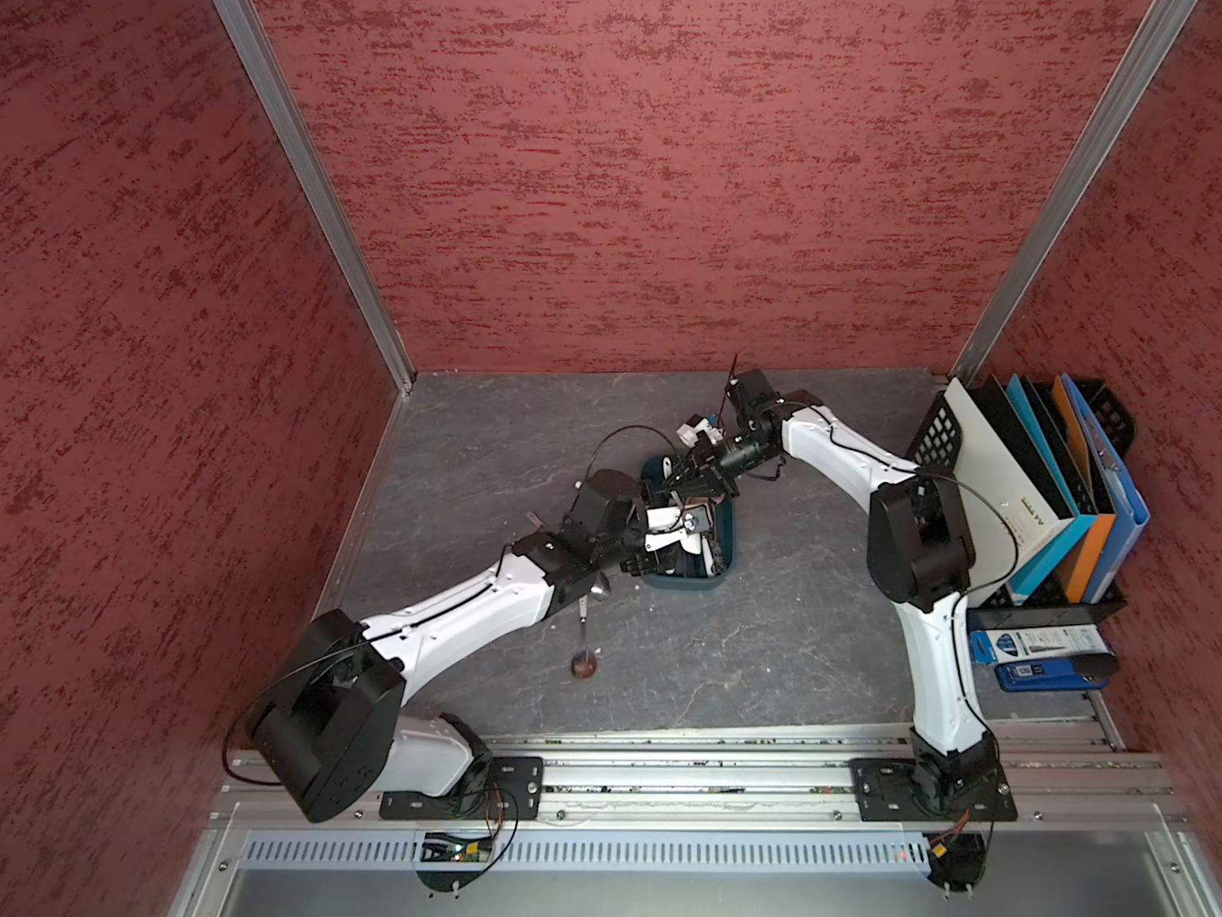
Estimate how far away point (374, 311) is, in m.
1.106
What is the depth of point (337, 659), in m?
0.474
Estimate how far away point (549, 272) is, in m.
1.069
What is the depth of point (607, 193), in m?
0.944
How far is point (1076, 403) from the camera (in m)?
0.784
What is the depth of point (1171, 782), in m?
0.760
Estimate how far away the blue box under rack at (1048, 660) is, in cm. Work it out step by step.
Opposite edges: (1046, 628), (1050, 692)
True size ~ 9.0 cm
Size in pixels = sqrt((1050 - 1046)**2 + (692 - 628)**2) = 64 px
Focal length ~ 580 px
Distance = focal length * true size / size in pixels = 580 * 9.0 / 64 = 81.6 cm
